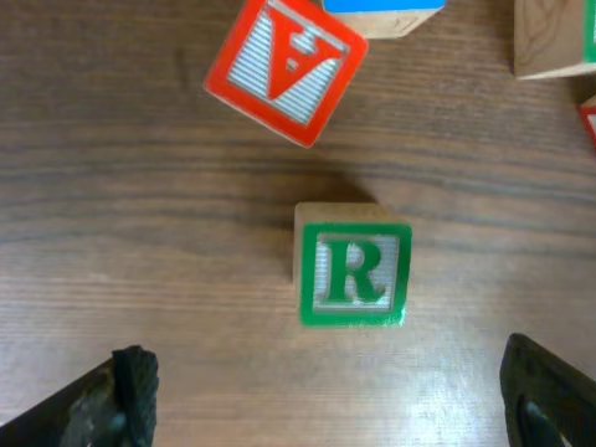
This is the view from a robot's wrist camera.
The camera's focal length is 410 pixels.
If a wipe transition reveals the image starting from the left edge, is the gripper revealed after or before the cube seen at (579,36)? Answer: Before
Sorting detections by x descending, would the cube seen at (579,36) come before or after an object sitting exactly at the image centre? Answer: Before
